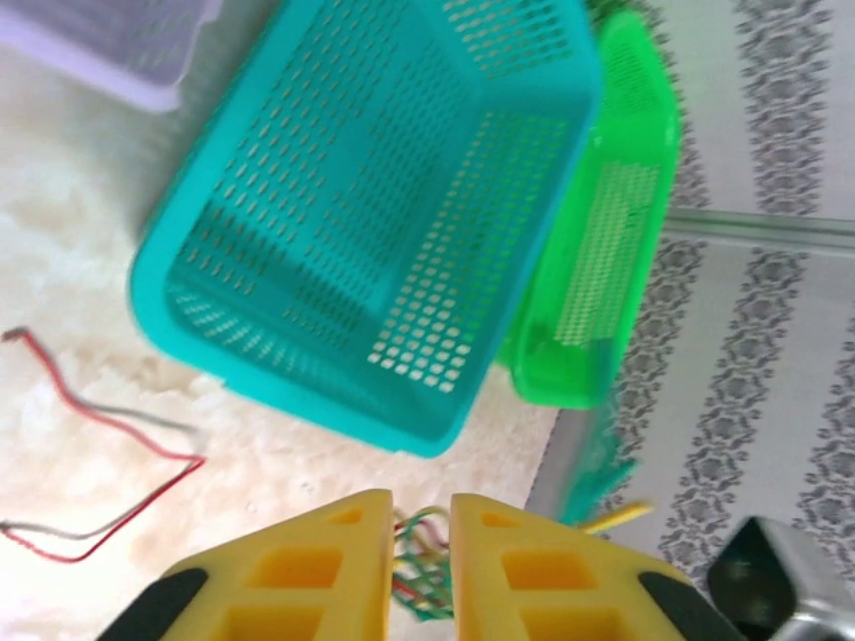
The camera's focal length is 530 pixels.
Q1. To reach the purple basket at x=128, y=47, which way would the teal basket at x=339, y=250 need to slide across the image, right or left?
Options: left | right
A1. left

Q2. Which way, up or down in the image, would the teal basket at x=339, y=250 have to slide to end up at the purple basket at x=128, y=47?
Options: down | up
A2. up

Q3. Suppose the teal basket at x=339, y=250 doesn't move. Would the purple basket at x=128, y=47 have to travel farther from the camera or closer to the camera to reach it?
Options: closer | farther
A3. farther

